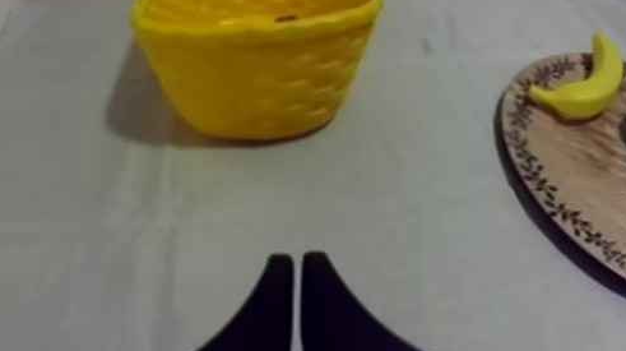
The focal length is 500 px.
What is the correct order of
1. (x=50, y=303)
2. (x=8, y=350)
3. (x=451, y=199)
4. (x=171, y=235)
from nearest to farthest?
(x=8, y=350) < (x=50, y=303) < (x=171, y=235) < (x=451, y=199)

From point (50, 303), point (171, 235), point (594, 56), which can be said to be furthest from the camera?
point (594, 56)

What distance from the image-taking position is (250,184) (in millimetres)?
375

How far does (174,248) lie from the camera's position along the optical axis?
33.1 cm

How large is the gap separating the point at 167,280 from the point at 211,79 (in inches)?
5.70

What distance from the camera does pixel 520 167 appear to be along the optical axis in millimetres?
374

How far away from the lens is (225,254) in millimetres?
329

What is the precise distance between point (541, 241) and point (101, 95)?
41.7 centimetres

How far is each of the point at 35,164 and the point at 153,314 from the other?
7.83 inches

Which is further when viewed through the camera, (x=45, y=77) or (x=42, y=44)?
(x=42, y=44)

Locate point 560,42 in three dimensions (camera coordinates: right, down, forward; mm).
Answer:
(306, -161, 536)

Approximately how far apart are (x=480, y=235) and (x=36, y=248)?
32.8cm

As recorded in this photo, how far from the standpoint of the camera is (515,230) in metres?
0.34

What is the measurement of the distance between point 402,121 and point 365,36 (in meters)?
0.10

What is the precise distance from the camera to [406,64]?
490 mm

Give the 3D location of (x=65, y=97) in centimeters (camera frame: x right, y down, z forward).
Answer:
(-25.1, -7.9, 45.3)

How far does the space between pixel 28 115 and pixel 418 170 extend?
0.38 meters

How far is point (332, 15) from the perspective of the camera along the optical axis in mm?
325

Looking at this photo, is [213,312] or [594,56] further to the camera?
[594,56]

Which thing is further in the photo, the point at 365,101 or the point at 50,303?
the point at 365,101

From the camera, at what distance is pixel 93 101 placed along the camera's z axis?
447mm

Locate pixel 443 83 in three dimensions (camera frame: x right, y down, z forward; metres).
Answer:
(0.128, -0.090, 0.468)

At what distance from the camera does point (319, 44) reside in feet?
1.10
